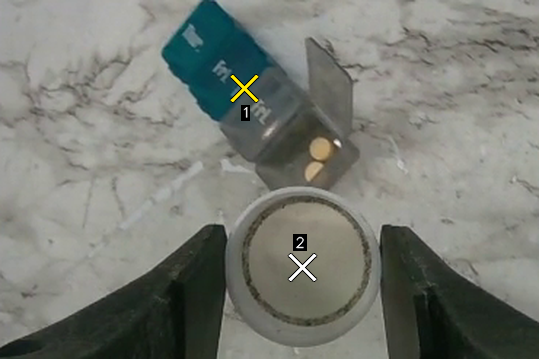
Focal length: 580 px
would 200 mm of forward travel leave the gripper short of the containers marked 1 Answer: no
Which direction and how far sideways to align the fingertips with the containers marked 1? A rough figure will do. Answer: left by 31 mm
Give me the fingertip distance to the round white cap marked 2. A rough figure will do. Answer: 11 mm
